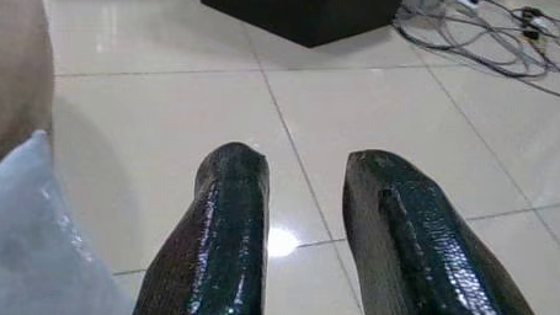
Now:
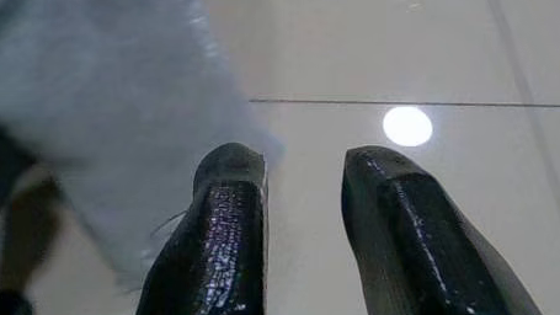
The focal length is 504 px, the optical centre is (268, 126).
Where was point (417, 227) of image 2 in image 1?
on the gripper
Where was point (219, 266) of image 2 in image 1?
on the gripper
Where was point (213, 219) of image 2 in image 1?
on the gripper
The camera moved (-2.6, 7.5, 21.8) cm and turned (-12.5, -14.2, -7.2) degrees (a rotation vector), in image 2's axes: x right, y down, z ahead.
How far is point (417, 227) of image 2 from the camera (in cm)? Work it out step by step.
Match in image 1: it moves with the camera, so can't triangulate
Depth ≈ 6.7 cm
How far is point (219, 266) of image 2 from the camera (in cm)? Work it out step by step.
Match in image 1: it moves with the camera, so can't triangulate
Depth ≈ 6.2 cm
